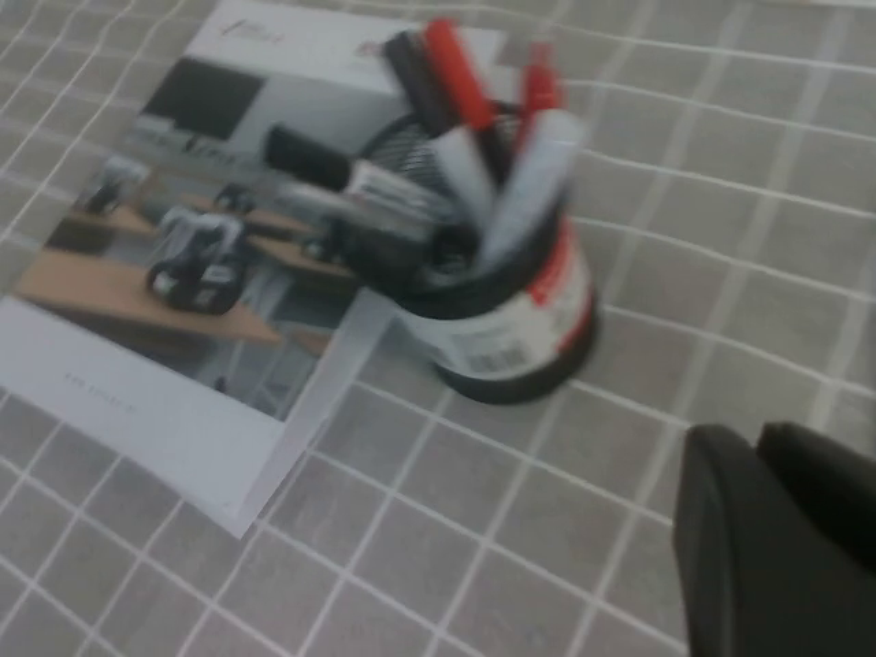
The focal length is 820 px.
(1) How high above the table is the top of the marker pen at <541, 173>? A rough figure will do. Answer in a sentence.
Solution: Measured up from the table, the highest point of the marker pen at <541, 173> is at 0.13 m.
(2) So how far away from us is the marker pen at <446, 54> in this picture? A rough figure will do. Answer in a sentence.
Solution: From the lens, the marker pen at <446, 54> is about 0.30 m away.
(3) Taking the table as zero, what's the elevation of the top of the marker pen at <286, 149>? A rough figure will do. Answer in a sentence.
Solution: Measured up from the table, the highest point of the marker pen at <286, 149> is at 0.13 m.
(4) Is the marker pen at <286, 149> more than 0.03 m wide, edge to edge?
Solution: nope
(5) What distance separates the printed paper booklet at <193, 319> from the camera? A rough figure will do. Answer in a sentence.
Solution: Measured from the camera, the printed paper booklet at <193, 319> is 0.42 m away.
